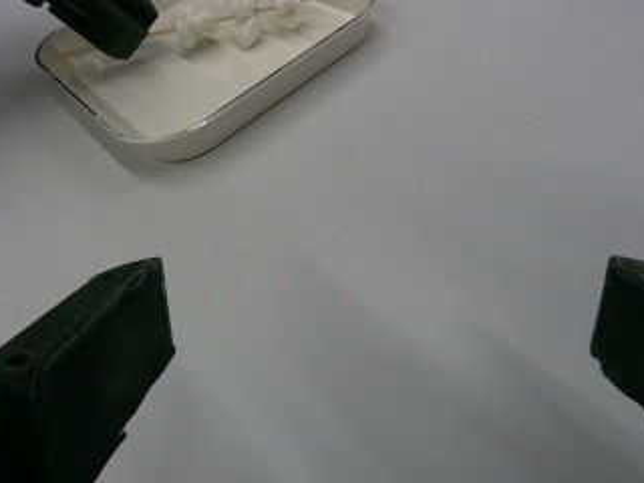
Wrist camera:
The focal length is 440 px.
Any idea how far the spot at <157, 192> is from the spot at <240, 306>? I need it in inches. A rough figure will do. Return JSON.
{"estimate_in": 3}
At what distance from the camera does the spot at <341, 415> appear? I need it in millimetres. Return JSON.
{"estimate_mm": 120}
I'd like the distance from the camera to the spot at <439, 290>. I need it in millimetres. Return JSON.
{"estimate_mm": 136}
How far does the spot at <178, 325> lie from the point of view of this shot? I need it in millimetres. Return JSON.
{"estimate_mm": 146}
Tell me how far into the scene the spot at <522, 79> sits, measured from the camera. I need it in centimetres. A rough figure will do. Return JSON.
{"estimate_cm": 19}
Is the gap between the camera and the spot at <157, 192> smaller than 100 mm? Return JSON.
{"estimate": false}
